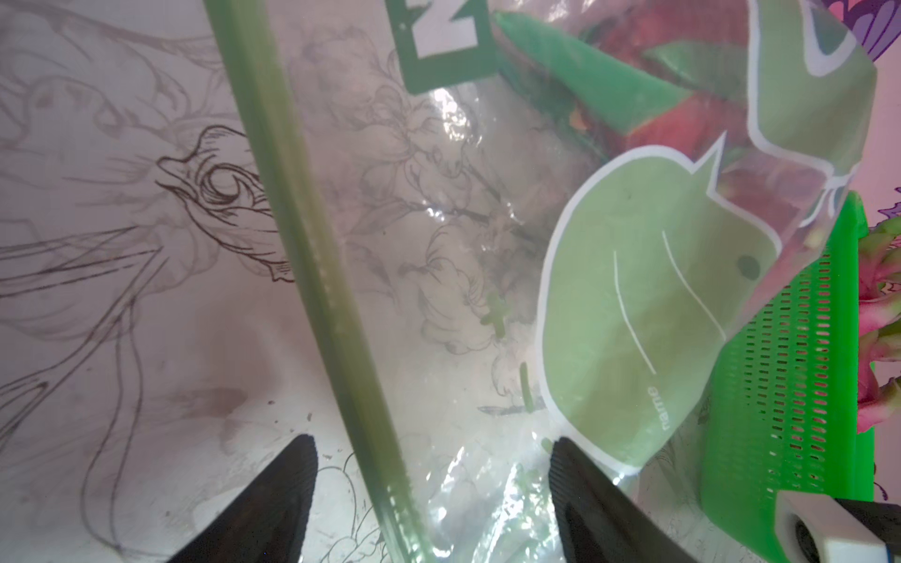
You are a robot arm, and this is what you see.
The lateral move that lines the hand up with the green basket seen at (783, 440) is three hundred twelve millimetres right.
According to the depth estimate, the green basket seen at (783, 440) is two hundred eighty-two millimetres from the camera.
